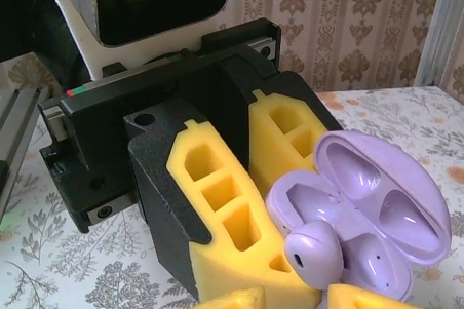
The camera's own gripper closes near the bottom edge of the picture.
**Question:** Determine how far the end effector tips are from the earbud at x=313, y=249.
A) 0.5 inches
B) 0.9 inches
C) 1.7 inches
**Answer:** A)

